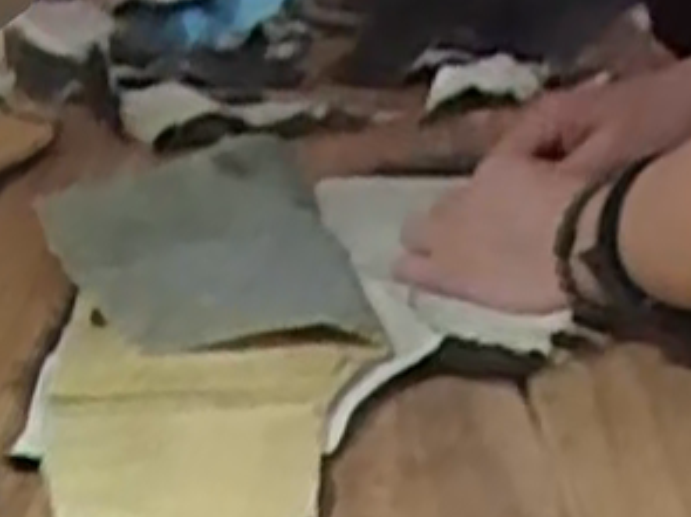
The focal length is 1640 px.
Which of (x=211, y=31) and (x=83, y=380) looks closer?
(x=83, y=380)

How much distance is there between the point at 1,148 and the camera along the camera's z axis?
1.086 metres

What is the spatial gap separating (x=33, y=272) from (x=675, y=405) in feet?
1.119

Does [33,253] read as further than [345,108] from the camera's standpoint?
No

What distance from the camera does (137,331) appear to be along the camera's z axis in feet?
2.444

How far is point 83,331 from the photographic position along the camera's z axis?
756 mm

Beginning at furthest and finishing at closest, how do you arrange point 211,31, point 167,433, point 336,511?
point 211,31 > point 167,433 > point 336,511

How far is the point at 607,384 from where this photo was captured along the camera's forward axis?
715 millimetres

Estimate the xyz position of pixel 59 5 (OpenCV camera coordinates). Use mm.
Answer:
(-234, -207, 1334)

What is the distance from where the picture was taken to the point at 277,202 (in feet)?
2.905

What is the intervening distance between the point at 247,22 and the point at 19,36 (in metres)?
0.261

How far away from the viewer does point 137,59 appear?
1.273 meters

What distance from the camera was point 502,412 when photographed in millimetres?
679

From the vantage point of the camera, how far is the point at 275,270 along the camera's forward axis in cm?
79.0

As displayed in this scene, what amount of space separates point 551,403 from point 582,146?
258mm

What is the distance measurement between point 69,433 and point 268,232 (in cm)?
23.1

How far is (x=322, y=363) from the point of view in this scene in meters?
0.690

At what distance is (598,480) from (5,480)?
0.729 feet

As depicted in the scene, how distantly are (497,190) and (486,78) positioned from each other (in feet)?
1.650

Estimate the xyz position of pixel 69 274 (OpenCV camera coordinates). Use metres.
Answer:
(-0.140, 0.008, 0.825)

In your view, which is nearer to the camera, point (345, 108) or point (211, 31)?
point (345, 108)

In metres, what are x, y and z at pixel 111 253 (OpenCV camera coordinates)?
(-0.118, -0.002, 0.820)

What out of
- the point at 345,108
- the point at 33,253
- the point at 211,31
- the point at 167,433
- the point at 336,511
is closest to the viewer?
the point at 336,511
